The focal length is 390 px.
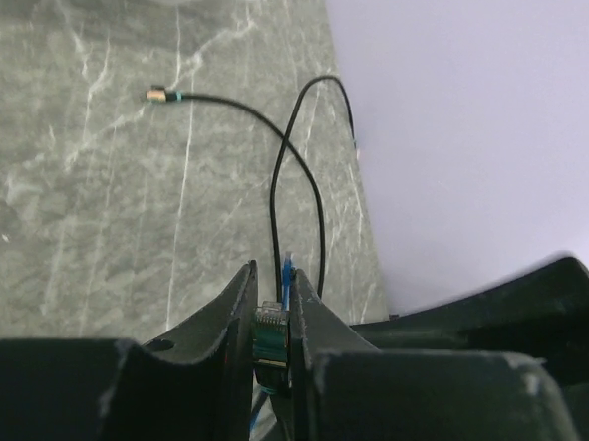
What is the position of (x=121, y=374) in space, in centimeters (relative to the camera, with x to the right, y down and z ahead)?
(-1.6, 1.4, 3.6)

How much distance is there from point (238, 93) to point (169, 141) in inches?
5.59

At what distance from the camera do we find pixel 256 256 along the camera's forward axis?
1.546 feet

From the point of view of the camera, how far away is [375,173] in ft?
2.50

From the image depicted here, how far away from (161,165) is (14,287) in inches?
6.58

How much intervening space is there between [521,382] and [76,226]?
13.20 inches

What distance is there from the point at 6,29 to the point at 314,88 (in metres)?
0.45

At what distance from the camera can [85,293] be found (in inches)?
11.92

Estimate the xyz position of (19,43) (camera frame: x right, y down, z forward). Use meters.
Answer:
(-0.210, -0.135, 0.295)

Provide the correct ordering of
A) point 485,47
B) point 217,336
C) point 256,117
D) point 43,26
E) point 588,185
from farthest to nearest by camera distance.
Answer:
point 485,47 > point 588,185 > point 256,117 > point 43,26 > point 217,336

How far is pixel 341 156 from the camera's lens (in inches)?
27.36

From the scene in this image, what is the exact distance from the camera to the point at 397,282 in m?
0.76

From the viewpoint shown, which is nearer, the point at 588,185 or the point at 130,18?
the point at 130,18

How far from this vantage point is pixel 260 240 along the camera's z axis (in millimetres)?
483

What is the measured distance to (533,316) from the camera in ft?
0.47

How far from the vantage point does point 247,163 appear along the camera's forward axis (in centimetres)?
48.8

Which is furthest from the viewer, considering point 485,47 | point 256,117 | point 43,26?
point 485,47

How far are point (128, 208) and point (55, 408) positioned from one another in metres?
0.34

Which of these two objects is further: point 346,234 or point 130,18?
point 346,234

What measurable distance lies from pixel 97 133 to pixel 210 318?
300 millimetres

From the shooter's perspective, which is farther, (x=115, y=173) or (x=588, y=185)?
(x=588, y=185)

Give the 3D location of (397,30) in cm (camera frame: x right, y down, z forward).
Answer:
(18.6, -34.5, 71.0)

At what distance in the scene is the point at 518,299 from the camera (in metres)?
0.15
